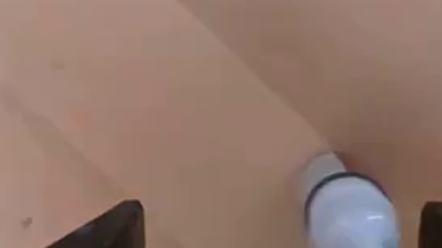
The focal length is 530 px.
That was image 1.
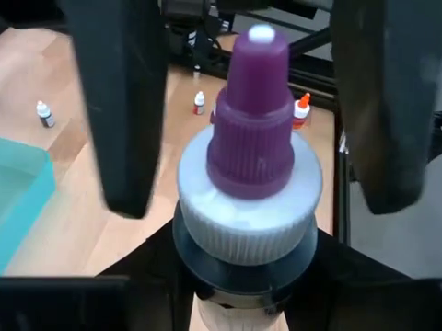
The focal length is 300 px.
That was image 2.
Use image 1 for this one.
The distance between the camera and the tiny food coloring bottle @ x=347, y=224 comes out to 10.4 centimeters.
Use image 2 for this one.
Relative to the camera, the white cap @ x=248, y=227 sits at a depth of 5.5 centimeters.
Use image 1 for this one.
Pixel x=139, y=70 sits 13.7 centimeters from the camera.
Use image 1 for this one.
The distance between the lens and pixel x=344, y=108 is 13.5 centimeters.
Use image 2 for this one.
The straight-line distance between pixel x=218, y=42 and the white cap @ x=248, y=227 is 69.4 centimeters.
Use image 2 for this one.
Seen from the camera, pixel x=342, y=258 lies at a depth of 7.0 centimeters.
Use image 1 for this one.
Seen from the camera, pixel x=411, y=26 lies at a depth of 13.1 centimeters.
